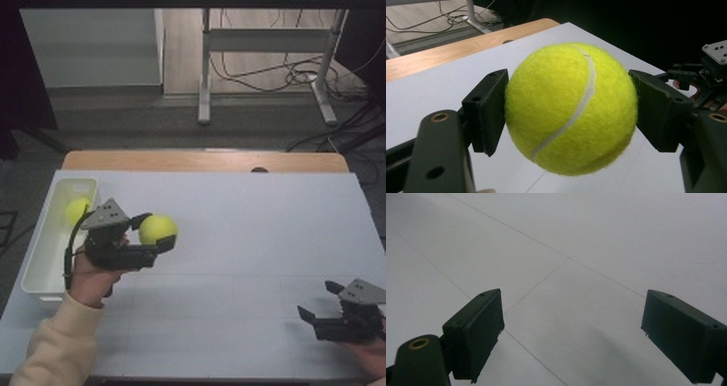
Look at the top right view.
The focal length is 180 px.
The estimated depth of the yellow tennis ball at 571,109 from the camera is 70 mm.
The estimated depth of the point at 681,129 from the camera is 75 mm.
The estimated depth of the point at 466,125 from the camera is 75 mm.
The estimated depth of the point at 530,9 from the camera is 1624 mm.
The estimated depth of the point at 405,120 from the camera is 259 mm.
